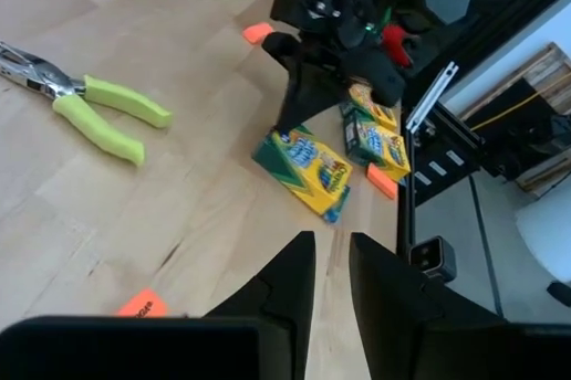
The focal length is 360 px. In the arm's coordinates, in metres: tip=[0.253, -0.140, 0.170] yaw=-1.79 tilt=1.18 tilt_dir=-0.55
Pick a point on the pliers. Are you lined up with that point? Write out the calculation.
Pliers: at (79, 90)
Where the gripper would land if lowered straight down: (133, 368)
Offset right in the image ≈ -0.103 m
Offset up in the image ≈ 0.185 m
Image right, in the arm's axes = (cos(yaw), sin(yaw)) = (cos(-1.79), sin(-1.79)) = (-0.217, -0.976)
Image up, in the arm's axes = (-sin(yaw), cos(yaw)) = (0.976, -0.217)
Move = offset right × image right + offset up × image up = -0.103 × (-0.217, -0.976) + 0.185 × (0.976, -0.217) = (0.203, 0.060) m
Target = tip + move = (0.253, -0.140) + (0.203, 0.060) = (0.456, -0.080) m
Distance to move = √(0.203² + 0.060²) = 0.212 m
Lined up (within 0.02 m)? 0.212 ≥ 0.02, so no
